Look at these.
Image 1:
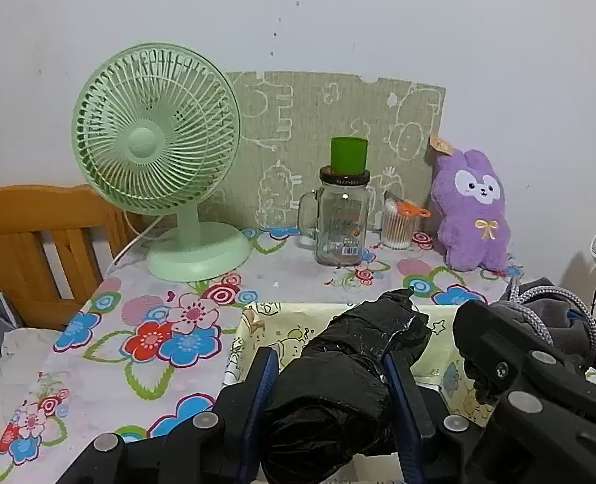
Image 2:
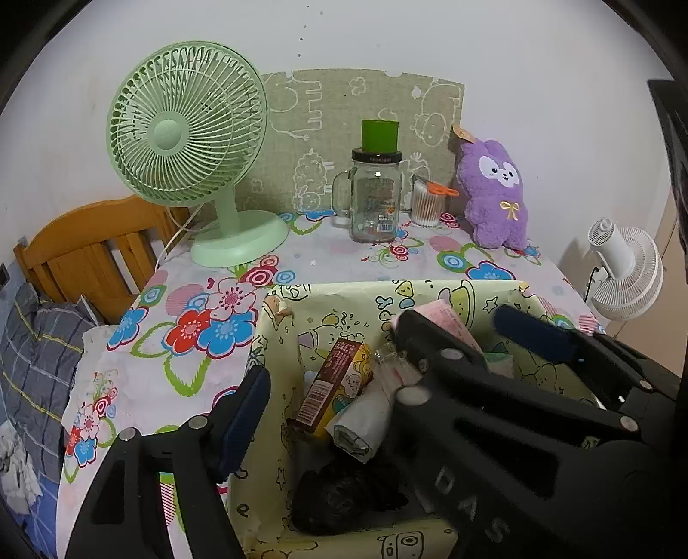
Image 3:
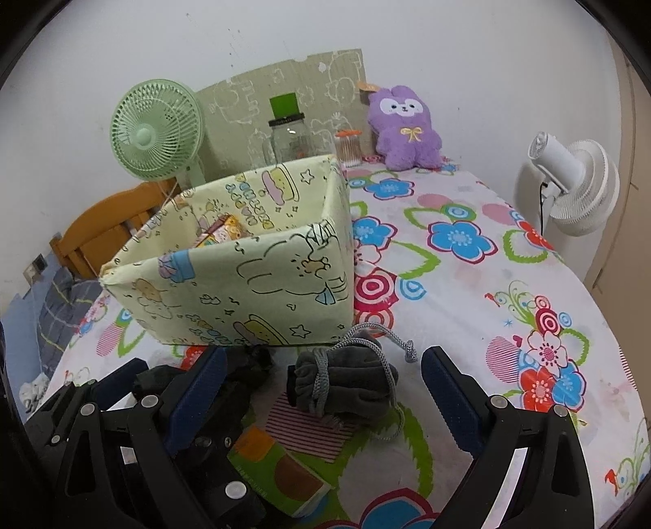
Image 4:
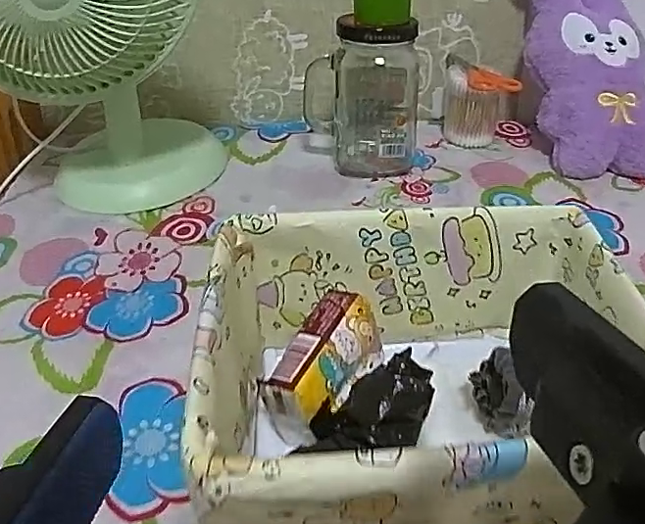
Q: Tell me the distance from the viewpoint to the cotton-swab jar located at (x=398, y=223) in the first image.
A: It's roughly 537 millimetres from the lens.
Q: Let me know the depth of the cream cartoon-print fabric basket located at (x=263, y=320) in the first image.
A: About 260 millimetres from the camera.
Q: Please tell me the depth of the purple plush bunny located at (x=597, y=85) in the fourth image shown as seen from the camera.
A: The purple plush bunny located at (x=597, y=85) in the fourth image shown sits about 510 millimetres away.
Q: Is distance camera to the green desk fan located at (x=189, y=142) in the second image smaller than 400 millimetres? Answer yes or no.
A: yes
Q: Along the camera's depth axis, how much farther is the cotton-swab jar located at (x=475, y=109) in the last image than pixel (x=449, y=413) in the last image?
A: About 287 millimetres.
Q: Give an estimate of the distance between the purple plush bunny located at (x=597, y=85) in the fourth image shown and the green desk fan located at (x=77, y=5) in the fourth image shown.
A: It comes to 454 millimetres.
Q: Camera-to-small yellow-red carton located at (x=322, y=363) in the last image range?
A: I'd estimate 276 millimetres.
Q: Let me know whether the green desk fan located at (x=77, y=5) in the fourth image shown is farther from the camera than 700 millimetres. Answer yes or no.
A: no
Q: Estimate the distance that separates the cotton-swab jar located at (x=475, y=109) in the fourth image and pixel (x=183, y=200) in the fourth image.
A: About 293 millimetres apart.
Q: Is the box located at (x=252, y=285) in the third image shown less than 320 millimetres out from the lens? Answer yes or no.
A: yes
